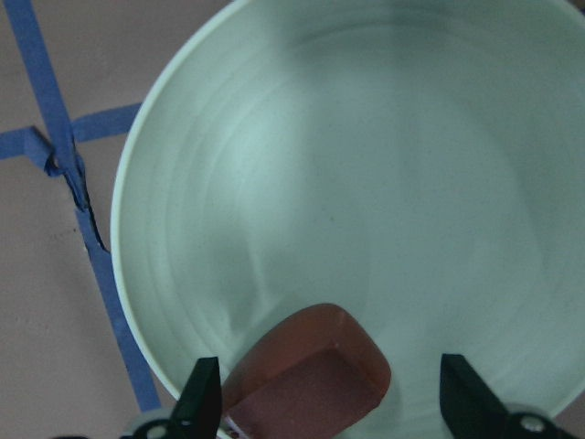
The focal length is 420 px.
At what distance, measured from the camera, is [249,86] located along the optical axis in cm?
15.4

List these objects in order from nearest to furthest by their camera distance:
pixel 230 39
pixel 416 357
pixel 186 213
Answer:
pixel 230 39 < pixel 186 213 < pixel 416 357

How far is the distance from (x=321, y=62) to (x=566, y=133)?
0.097 m

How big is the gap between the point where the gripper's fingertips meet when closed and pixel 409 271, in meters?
0.055

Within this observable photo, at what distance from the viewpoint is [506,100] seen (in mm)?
160

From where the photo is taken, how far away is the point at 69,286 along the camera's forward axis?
0.591 feet

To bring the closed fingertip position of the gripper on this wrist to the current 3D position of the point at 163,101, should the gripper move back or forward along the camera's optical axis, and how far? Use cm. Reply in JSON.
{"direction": "back", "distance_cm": 1.8}

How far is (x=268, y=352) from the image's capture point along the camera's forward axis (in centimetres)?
16.1

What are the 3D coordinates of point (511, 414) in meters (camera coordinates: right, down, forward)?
(0.057, 0.051, 0.111)

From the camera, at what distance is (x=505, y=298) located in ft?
0.597

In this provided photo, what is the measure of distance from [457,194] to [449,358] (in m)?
0.066

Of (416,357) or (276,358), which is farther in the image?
(416,357)

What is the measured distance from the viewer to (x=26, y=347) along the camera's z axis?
18.6 centimetres

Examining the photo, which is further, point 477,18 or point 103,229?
point 103,229

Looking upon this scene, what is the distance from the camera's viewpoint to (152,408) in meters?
0.195

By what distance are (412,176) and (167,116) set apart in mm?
96

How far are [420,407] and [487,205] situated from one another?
0.094 m

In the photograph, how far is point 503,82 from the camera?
15.7 centimetres

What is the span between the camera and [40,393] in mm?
191

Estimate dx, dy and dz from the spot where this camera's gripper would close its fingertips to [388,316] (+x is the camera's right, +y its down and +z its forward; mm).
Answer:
(28, -16, 24)

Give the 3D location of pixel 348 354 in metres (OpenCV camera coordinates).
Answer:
(0.019, 0.046, 0.146)

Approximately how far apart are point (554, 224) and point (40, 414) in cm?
24.0

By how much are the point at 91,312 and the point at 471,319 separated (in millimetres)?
165

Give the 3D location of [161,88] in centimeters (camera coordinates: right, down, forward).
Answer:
(-4.4, -4.4, 13.9)

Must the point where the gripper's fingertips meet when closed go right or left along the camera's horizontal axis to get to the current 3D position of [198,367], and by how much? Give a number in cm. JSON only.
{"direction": "left", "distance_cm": 4.4}

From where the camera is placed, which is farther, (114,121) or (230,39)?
(114,121)

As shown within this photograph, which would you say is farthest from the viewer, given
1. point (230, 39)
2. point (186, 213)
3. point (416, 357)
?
point (416, 357)
